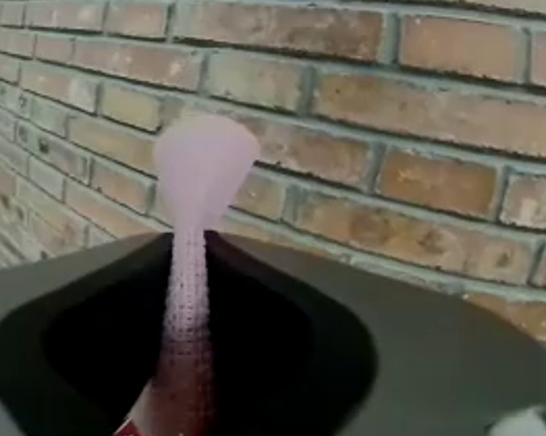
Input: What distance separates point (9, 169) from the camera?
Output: Point (9, 169) appears at a camera distance of 0.522 m.
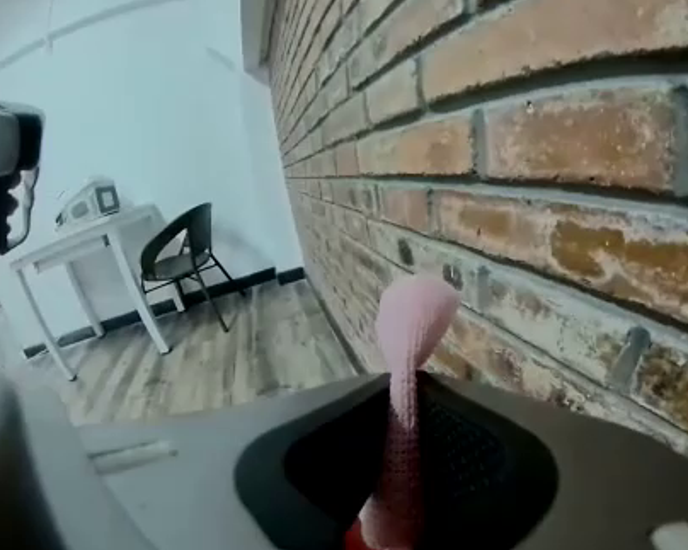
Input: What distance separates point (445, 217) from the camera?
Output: Point (445, 217) appears at a camera distance of 0.208 m.
